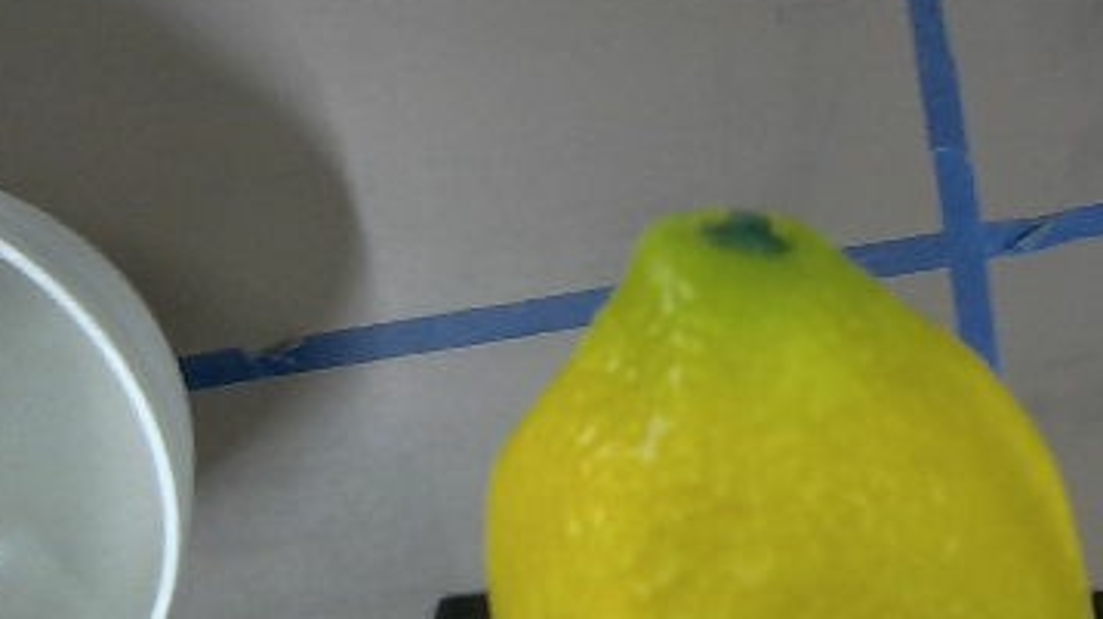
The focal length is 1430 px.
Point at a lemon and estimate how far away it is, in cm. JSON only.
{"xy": [796, 605], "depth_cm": 13.0}
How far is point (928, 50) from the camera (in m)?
0.360
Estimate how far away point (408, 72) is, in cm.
36.0
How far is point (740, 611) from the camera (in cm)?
12.9
